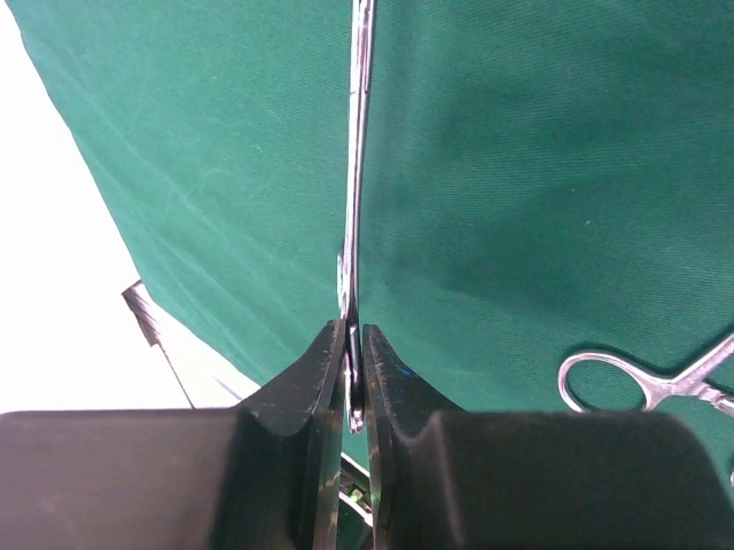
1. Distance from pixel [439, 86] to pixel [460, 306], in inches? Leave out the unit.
2.9
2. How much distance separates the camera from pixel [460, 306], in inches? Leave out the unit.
6.2
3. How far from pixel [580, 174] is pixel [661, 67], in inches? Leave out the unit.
1.1
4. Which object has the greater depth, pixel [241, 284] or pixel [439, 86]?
pixel [241, 284]
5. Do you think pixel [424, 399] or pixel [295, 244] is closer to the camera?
pixel [424, 399]
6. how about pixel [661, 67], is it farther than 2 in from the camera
Yes
